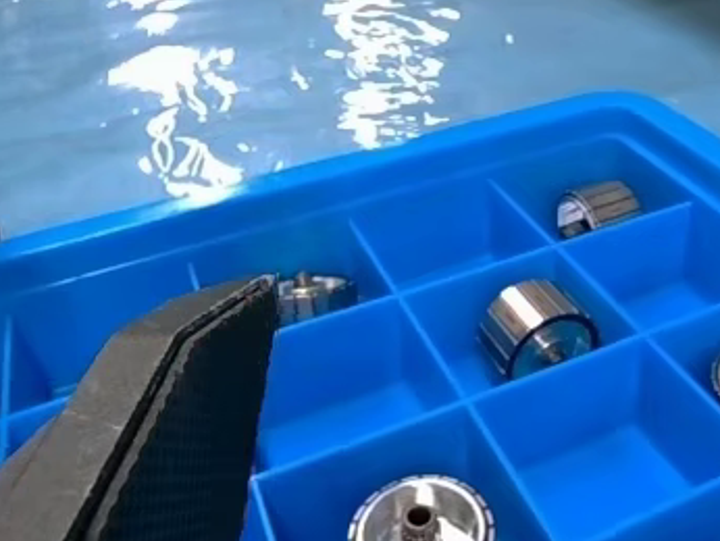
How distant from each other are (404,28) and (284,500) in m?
0.42

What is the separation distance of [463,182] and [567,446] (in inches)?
3.96

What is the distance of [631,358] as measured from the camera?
22.0 cm

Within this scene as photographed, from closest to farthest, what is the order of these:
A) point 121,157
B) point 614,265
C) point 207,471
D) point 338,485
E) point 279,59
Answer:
point 207,471
point 338,485
point 614,265
point 121,157
point 279,59

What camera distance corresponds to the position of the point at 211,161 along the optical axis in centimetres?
42.5

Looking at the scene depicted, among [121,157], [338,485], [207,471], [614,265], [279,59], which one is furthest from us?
[279,59]

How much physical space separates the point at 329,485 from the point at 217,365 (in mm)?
126

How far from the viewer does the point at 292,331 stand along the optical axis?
23.6 centimetres

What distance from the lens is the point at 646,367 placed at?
0.22 m

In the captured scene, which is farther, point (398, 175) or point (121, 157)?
point (121, 157)

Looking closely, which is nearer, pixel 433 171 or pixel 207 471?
pixel 207 471

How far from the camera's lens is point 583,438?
0.732ft

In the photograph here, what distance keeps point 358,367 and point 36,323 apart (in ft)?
0.32

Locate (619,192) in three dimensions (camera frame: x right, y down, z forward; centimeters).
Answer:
(9.1, -2.7, 28.0)

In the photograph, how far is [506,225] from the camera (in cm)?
28.1

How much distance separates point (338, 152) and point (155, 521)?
0.35 m

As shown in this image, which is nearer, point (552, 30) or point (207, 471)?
point (207, 471)

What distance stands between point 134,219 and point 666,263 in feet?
0.56

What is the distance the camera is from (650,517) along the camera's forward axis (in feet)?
0.56

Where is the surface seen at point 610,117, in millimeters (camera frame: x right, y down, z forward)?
(92, -56, 290)

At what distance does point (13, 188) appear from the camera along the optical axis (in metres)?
0.43

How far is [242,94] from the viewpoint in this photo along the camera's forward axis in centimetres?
49.1

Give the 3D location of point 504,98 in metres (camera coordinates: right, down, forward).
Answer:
(0.080, -0.095, 0.446)
